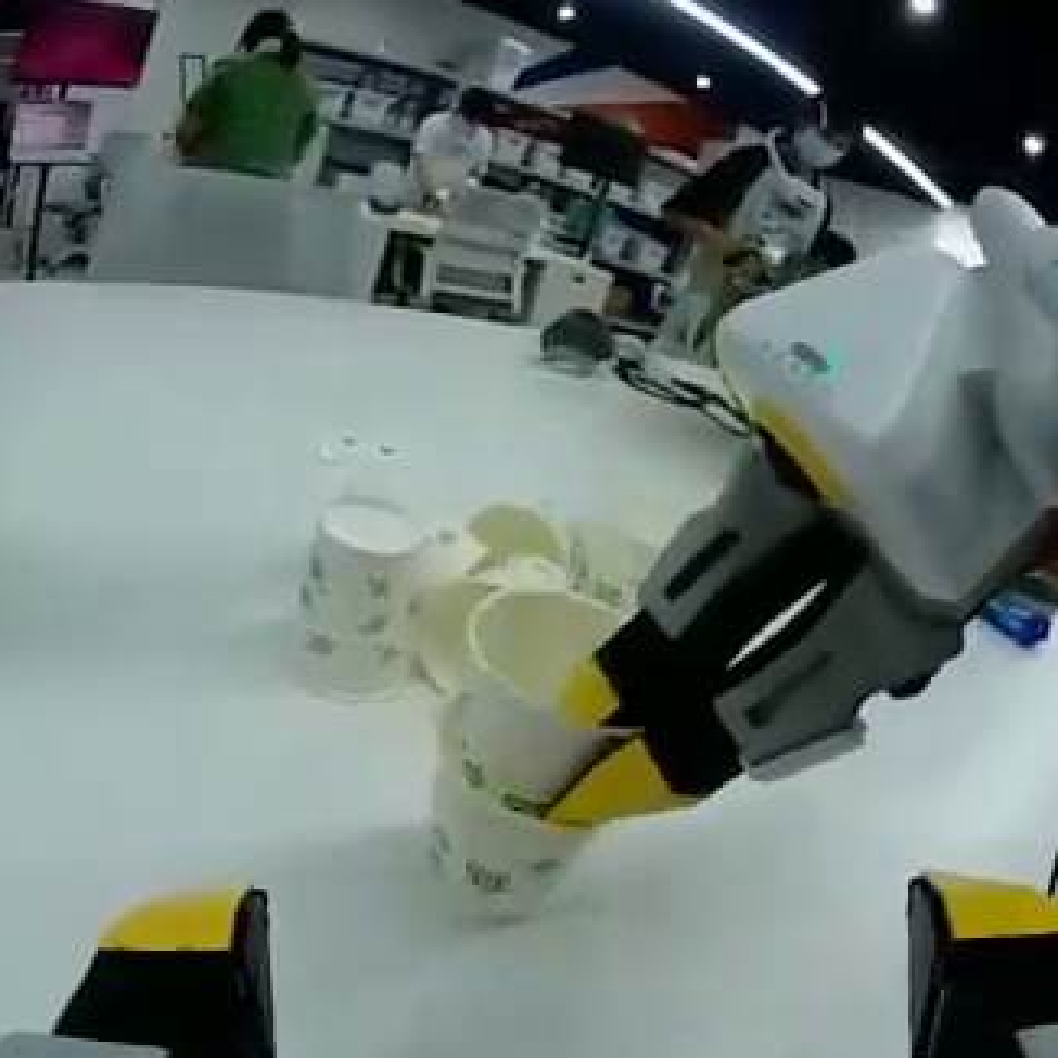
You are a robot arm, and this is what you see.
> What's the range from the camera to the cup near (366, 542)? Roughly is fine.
Approximately 0.31 metres.
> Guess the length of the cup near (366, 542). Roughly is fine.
Approximately 0.10 metres.
